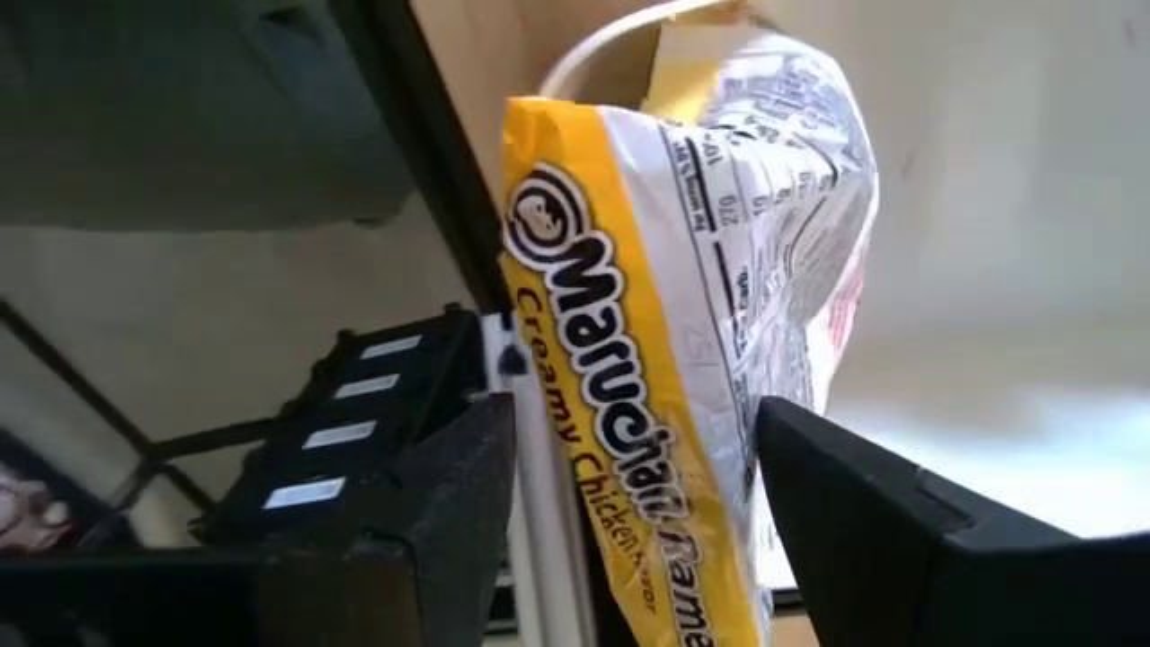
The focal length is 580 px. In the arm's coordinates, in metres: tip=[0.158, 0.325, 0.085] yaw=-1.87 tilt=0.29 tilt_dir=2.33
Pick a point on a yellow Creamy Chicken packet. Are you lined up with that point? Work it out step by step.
Yellow Creamy Chicken packet: pixel (683, 342)
Where the gripper would land: (643, 424)
Offset right in the picture ≈ 0.005 m
Offset up in the picture ≈ 0.027 m
Picture right, in the arm's axes = (cos(yaw), sin(yaw)) = (cos(-1.87), sin(-1.87)) = (-0.295, -0.956)
Picture up, in the arm's axes = (-sin(yaw), cos(yaw)) = (0.956, -0.295)
Move = offset right * picture right + offset up * picture up = 0.005 * (-0.295, -0.956) + 0.027 * (0.956, -0.295) = (0.024, -0.013) m
New position = tip + move = (0.158, 0.325) + (0.024, -0.013) = (0.182, 0.312) m
Distance to move = sqrt(0.024^2 + (-0.013)^2) = 0.027 m
Lined up (within 0.02 m)? 0.027 >= 0.02, so no
